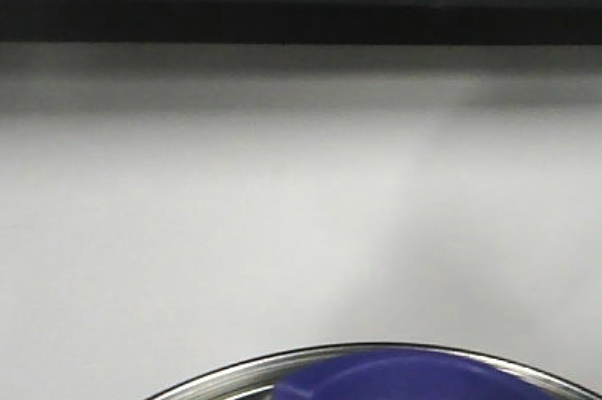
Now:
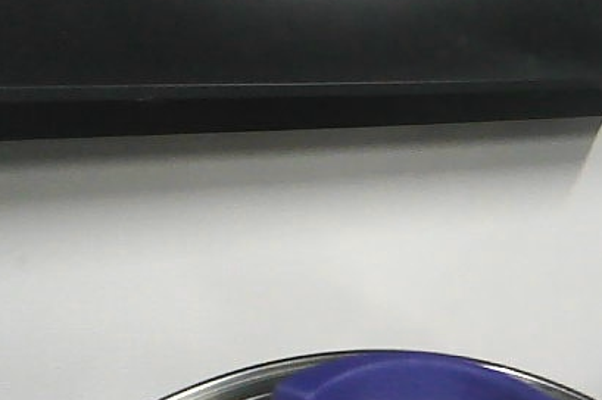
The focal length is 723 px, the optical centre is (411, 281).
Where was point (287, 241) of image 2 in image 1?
[516, 174]
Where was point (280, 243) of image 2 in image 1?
[509, 175]
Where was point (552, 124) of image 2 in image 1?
out of view
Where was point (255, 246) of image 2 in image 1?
[485, 176]
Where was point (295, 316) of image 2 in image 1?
[513, 251]
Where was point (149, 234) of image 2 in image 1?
[390, 158]
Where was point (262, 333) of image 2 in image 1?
[480, 265]
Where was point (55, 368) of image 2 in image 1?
[294, 280]
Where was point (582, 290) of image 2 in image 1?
out of view
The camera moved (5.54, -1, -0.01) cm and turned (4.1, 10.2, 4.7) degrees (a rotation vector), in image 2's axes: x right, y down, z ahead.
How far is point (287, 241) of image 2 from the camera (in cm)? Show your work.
In image 1: (516, 174)
Lens distortion: small
Corrected for the turn = (516, 174) rotated by (-4.1, -10.2, -4.7) degrees = (379, 224)
Shift in x = 379 − 287 = 92 px
Pixels from centre = 379 − 411 = -32 px
Depth = (focal length × move right − pixels from centre × move ahead) ÷ shift = (723 × 5.54 − (-32) × (-0.01)) ÷ 92 = (4005.42 − 0.32) ÷ 92 = 4005.1 ÷ 92 = 43.5 cm
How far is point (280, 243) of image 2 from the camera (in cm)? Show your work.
In image 1: (509, 175)
Lens distortion: small
Corrected for the turn = (509, 175) rotated by (-4.1, -10.2, -4.7) degrees = (373, 226)
Shift in x = 373 − 280 = 93 px
Pixels from centre = 373 − 411 = -38 px
Depth = (focal length × move right − pixels from centre × move ahead) ÷ shift = (723 × 5.54 − (-38) × (-0.01)) ÷ 93 = (4005.42 − 0.38) ÷ 93 = 4005.04 ÷ 93 = 43.1 cm
